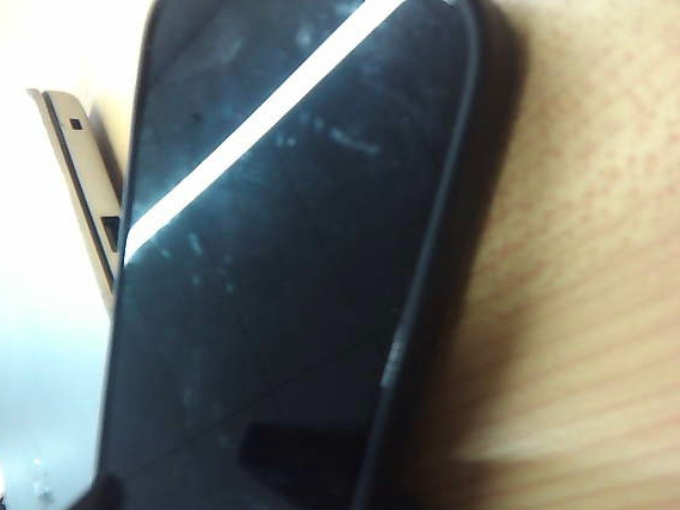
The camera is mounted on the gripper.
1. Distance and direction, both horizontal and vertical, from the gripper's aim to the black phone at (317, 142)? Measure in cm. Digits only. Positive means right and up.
+1.0, +5.8
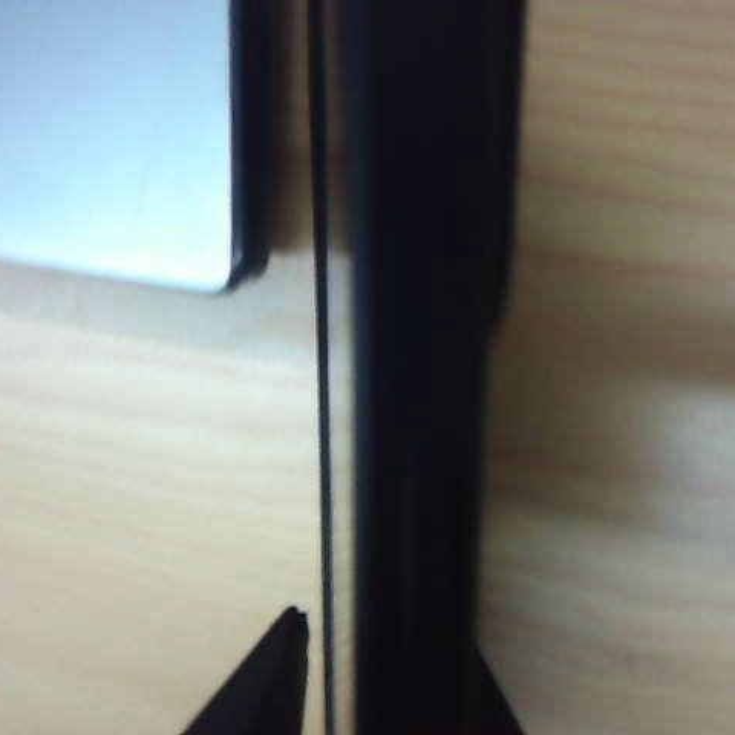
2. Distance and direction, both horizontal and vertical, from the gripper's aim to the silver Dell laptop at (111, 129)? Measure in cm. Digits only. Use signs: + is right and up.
-4.1, +5.7
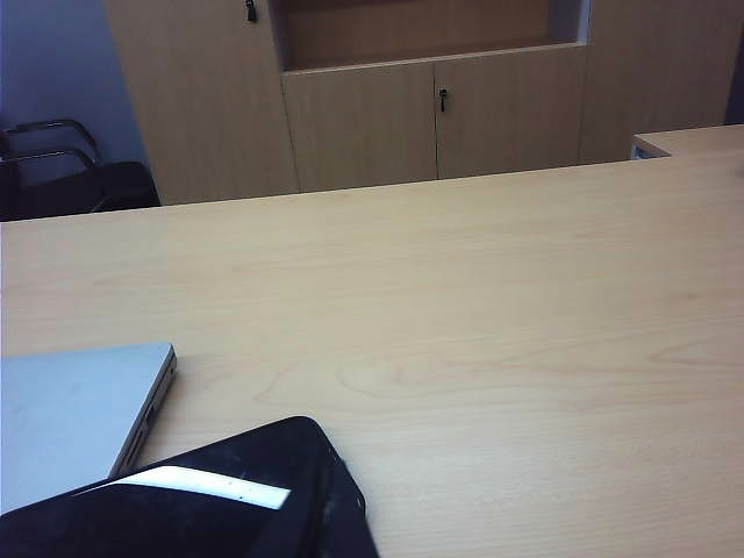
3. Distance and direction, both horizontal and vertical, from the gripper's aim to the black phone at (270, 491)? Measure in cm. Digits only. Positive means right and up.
-4.8, -15.2
